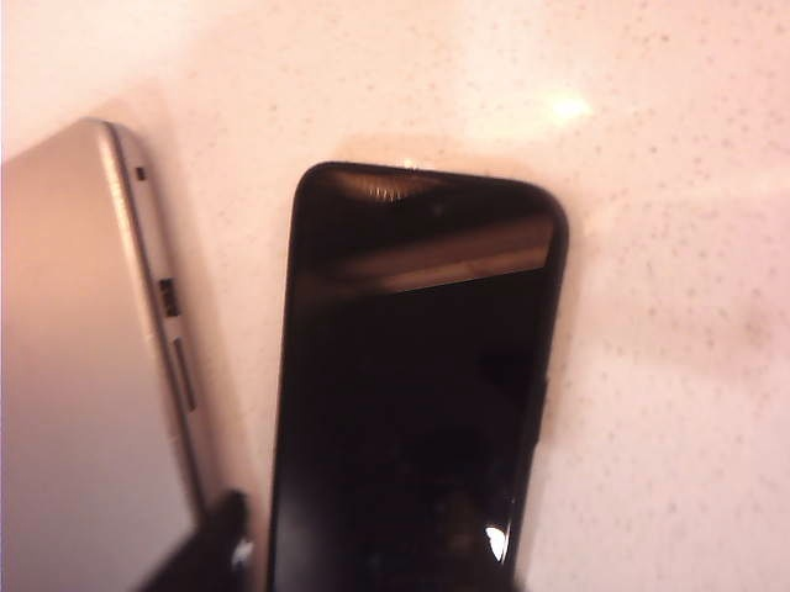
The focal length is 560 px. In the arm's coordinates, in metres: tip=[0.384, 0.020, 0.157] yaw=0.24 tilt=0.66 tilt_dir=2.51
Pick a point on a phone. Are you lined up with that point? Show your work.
Phone: at (412, 384)
Spot straight below the gripper: (470, 424)
Error right in the image ≈ -0.016 m
Error up in the image ≈ 0.009 m
Image right, in the arm's axes = (cos(yaw), sin(yaw)) = (cos(0.24), sin(0.24)) = (0.971, 0.238)
Image up, in the arm's axes = (-sin(yaw), cos(yaw)) = (-0.238, 0.971)
Move = error right × image right + error up × image up = -0.016 × (0.971, 0.238) + 0.009 × (-0.238, 0.971) = (-0.018, 0.005) m
Goal = tip + move = (0.384, 0.020) + (-0.018, 0.005) = (0.366, 0.025) m
Length of the move = √((-0.018)² + 0.005²) = 0.019 m
Lined up (within 0.02 m)? 0.019 < 0.02, so yes
